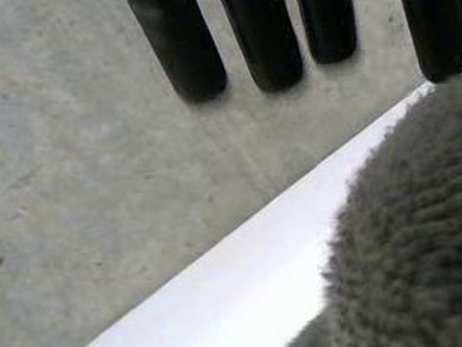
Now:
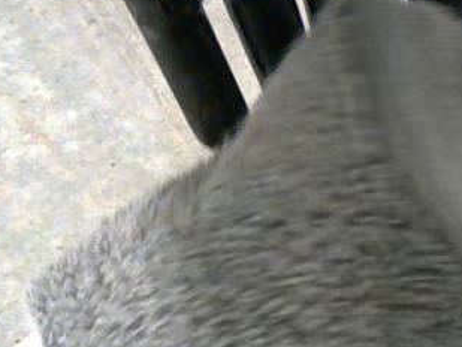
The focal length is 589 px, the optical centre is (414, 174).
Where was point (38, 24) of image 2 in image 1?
[66, 35]
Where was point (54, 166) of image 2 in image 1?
[89, 182]
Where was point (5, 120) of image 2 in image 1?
[38, 136]
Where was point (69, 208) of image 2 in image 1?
[106, 223]
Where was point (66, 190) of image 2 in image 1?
[103, 205]
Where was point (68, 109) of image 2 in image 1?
[100, 122]
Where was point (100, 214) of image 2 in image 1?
[137, 229]
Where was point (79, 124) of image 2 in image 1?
[113, 137]
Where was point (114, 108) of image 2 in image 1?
[146, 119]
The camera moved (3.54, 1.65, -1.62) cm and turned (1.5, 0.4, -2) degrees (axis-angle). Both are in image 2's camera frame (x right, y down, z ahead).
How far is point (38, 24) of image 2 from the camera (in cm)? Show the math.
Match in image 1: (66, 35)
Lens distortion: too large to triangulate
Depth by eye ≈ 50.3 cm
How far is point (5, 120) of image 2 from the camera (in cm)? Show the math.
Match in image 1: (38, 136)
Lens distortion: too large to triangulate
Depth by eye ≈ 49.6 cm
